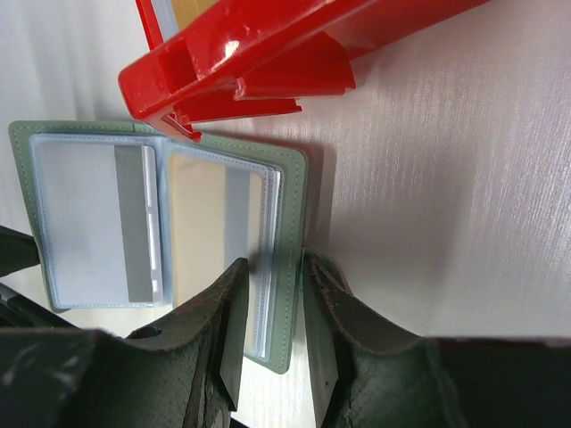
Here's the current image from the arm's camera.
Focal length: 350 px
Question: Which is nearer to the fingertips of the gripper, the tan card at (198, 241) or the red bin at (268, 53)?
Answer: tan card

Question: What's the distance between the gripper's fingertips and the grey-green card holder at (161, 231) in cm? Just the number.
Answer: 7.1

